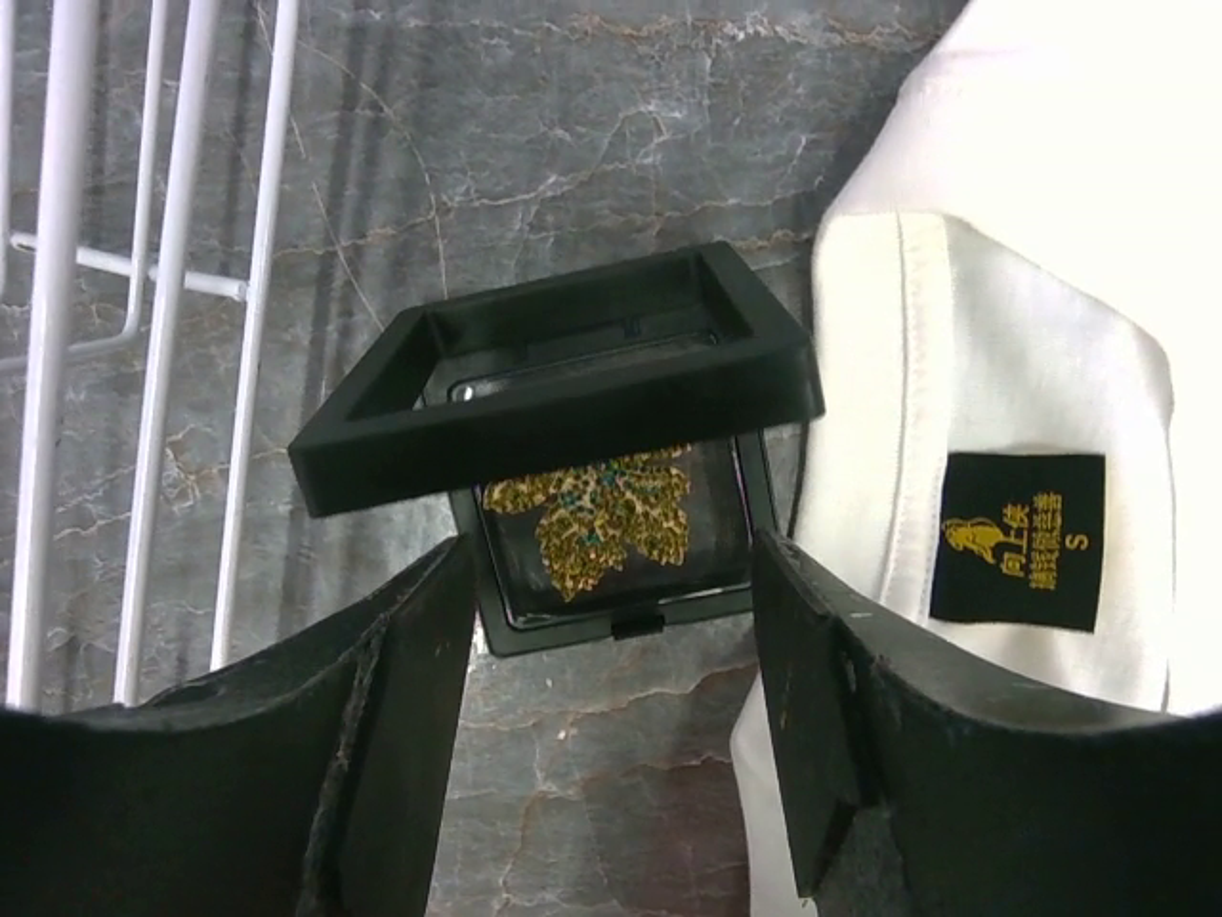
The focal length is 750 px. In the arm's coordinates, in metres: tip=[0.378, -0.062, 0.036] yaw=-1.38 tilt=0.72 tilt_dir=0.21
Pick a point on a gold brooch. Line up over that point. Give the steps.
Gold brooch: pixel (589, 520)
Where the gripper would land: (614, 541)
Error right in the picture ≈ -0.005 m
Error up in the picture ≈ 0.004 m
Picture right, in the arm's axes = (cos(yaw), sin(yaw)) = (cos(-1.38), sin(-1.38)) = (0.190, -0.982)
Picture up, in the arm's axes = (-sin(yaw), cos(yaw)) = (0.982, 0.190)
Move = error right × picture right + error up × picture up = -0.005 × (0.190, -0.982) + 0.004 × (0.982, 0.190) = (0.003, 0.006) m
Goal = tip + move = (0.378, -0.062) + (0.003, 0.006) = (0.381, -0.056) m
Length of the move = √(0.003² + 0.006²) = 0.007 m
Lined up before the move (within 0.02 m)? 0.007 < 0.02, so yes
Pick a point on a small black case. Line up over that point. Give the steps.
Small black case: pixel (573, 616)
Where the gripper would land: (614, 541)
Error right in the picture ≈ -0.009 m
Error up in the picture ≈ -0.020 m
Picture right, in the arm's axes = (cos(yaw), sin(yaw)) = (cos(-1.38), sin(-1.38)) = (0.190, -0.982)
Picture up, in the arm's axes = (-sin(yaw), cos(yaw)) = (0.982, 0.190)
Move = error right × picture right + error up × picture up = -0.009 × (0.190, -0.982) + (-0.020) × (0.982, 0.190) = (-0.021, 0.005) m
Goal = tip + move = (0.378, -0.062) + (-0.021, 0.005) = (0.357, -0.057) m
Length of the move = √((-0.021)² + 0.005²) = 0.022 m
Lined up before the move (within 0.02 m)? 0.022 ≥ 0.02, so no
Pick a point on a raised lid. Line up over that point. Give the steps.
Raised lid: pixel (554, 383)
Where the gripper would land: (614, 541)
Error right in the picture ≈ -0.005 m
Error up in the picture ≈ 0.037 m
Picture right, in the arm's axes = (cos(yaw), sin(yaw)) = (cos(-1.38), sin(-1.38)) = (0.190, -0.982)
Picture up, in the arm's axes = (-sin(yaw), cos(yaw)) = (0.982, 0.190)
Move = error right × picture right + error up × picture up = -0.005 × (0.190, -0.982) + 0.037 × (0.982, 0.190) = (0.035, 0.012) m
Goal = tip + move = (0.378, -0.062) + (0.035, 0.012) = (0.413, -0.050) m
Length of the move = √(0.035² + 0.012²) = 0.037 m
Lined up before the move (within 0.02 m)? 0.037 ≥ 0.02, so no
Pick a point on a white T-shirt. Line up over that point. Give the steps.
White T-shirt: pixel (1012, 211)
Where the gripper would land: (614, 541)
Error right in the picture ≈ 0.081 m
Error up in the picture ≈ 0.067 m
Picture right, in the arm's axes = (cos(yaw), sin(yaw)) = (cos(-1.38), sin(-1.38)) = (0.190, -0.982)
Picture up, in the arm's axes = (-sin(yaw), cos(yaw)) = (0.982, 0.190)
Move = error right × picture right + error up × picture up = 0.081 × (0.190, -0.982) + 0.067 × (0.982, 0.190) = (0.081, -0.067) m
Goal = tip + move = (0.378, -0.062) + (0.081, -0.067) = (0.459, -0.129) m
Length of the move = √(0.081² + (-0.067)²) = 0.105 m
Lined up before the move (within 0.02 m)? 0.105 ≥ 0.02, so no
